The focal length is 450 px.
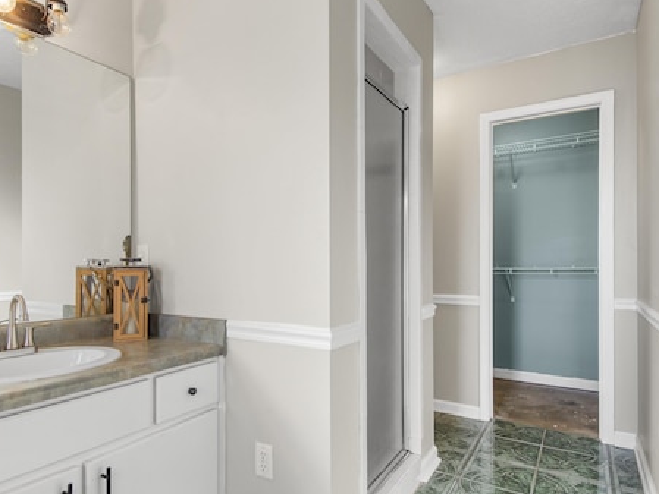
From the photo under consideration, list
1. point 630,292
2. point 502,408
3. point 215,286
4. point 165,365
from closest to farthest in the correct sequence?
1. point 165,365
2. point 215,286
3. point 630,292
4. point 502,408

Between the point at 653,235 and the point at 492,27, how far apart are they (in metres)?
1.53

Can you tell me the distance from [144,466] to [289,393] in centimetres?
53

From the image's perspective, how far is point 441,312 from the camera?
3.54m

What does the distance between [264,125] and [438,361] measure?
252 cm

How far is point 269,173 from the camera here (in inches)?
66.3

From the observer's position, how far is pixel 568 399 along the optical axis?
3887mm

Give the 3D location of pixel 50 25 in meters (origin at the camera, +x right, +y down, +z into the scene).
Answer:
(-1.09, -0.86, 1.69)

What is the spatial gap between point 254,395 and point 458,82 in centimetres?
286

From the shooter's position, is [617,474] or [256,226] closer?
[256,226]

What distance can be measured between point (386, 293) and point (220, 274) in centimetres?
87

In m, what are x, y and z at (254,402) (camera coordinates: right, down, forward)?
(-0.29, 0.60, 1.72)

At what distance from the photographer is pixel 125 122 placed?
201 centimetres

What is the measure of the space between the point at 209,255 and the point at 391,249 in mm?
963

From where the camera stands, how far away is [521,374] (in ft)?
14.6

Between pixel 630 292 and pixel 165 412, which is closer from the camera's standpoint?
pixel 165 412

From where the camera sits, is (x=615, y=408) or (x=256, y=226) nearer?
(x=256, y=226)

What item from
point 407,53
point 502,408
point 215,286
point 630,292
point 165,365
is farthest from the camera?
point 502,408

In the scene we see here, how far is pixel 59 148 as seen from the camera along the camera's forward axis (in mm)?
1822

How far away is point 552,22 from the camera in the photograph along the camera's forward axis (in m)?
2.82

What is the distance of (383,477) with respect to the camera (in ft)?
7.18

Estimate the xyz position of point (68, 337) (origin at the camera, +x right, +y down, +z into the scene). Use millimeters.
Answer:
(-1067, 371, 1789)

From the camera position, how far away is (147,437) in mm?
1460
